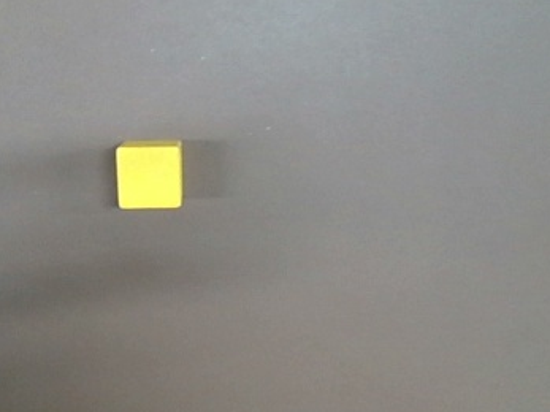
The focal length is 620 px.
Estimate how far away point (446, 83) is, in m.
0.520
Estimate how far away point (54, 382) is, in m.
0.581
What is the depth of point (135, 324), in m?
0.569
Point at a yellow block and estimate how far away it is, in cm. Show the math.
Pixel: (148, 165)
Opposite edges: (148, 141), (148, 208)
Apparent span = 208 − 141 = 67 px
Physical span ≈ 5.3 cm
Distance from the camera = focal length × physical span / apparent span = 620 × 5.3 / 67 = 49.0 cm
